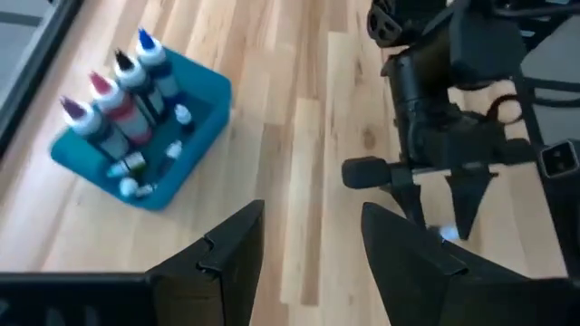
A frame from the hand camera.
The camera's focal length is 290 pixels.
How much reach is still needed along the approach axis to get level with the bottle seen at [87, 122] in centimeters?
19.7 cm
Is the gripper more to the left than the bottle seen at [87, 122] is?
no
